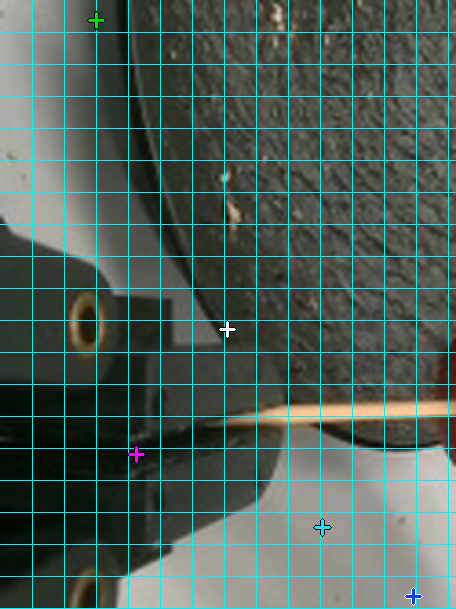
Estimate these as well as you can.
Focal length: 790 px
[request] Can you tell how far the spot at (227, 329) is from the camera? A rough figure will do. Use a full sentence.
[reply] From the viewpoint of this photo, the spot at (227, 329) is 174 millimetres away.
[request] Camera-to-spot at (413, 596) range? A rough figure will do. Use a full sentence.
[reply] Relative to the camera, the spot at (413, 596) sits at a depth of 259 millimetres.
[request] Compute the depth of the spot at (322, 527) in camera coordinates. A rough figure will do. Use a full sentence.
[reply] Looking through the camera, the spot at (322, 527) is about 228 millimetres away.
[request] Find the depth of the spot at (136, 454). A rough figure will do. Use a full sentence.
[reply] The distance between the lens and the spot at (136, 454) is 82 millimetres.
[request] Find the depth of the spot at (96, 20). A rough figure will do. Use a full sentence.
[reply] The spot at (96, 20) has a depth from the camera of 178 millimetres.
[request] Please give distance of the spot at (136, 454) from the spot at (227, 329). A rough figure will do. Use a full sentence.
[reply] The distance separating the spot at (136, 454) and the spot at (227, 329) is roughly 93 millimetres.
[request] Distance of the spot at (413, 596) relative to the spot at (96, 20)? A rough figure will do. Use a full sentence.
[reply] distance from the spot at (96, 20) to the spot at (413, 596) is roughly 202 millimetres
